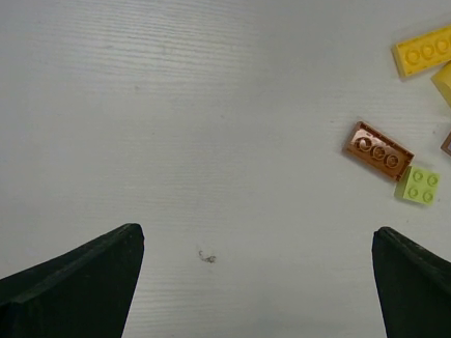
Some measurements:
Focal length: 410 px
Q: The small lime brick near <417, 186> narrower than 0.6 inches? Write 1 for yes and 0 for no.
A: 0
Q: If the camera stays put, does the small lime brick near <417, 186> need to go right or left to end up horizontally centred?
A: Left
